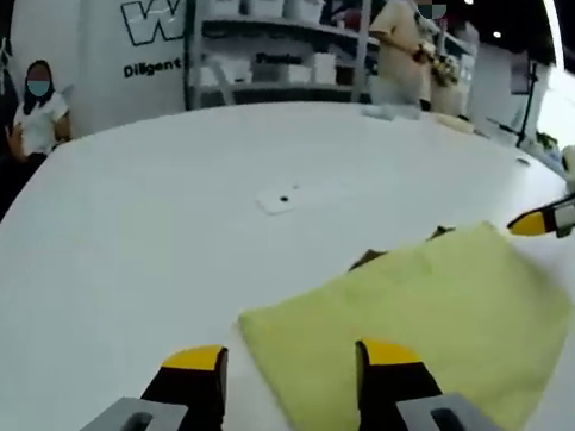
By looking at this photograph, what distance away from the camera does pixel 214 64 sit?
112.2 cm

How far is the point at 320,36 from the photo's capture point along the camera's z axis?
231.0 cm

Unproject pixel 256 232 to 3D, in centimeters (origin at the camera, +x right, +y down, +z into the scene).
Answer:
(-3.1, 1.7, 24.9)

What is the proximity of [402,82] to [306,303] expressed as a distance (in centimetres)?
144.3

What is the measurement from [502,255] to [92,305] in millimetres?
447

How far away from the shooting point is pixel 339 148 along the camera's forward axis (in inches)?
18.79

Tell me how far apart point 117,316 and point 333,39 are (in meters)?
3.114

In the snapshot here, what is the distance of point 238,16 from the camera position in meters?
1.355

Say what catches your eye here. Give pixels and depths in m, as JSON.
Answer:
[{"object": "round white table", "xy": [142, 242], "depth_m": 0.225}, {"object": "pale yellow folded cloth garment", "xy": [427, 313], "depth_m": 0.172}]

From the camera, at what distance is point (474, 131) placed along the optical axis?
1040mm

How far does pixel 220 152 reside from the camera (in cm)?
41.9

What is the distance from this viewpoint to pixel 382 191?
34.3 centimetres

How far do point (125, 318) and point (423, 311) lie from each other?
237mm

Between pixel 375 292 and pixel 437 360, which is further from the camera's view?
pixel 375 292

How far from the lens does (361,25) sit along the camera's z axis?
5.895ft

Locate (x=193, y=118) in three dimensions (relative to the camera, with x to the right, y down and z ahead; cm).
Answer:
(-25.9, -27.0, 63.1)

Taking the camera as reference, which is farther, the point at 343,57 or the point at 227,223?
the point at 343,57

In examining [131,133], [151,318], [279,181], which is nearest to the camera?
[151,318]
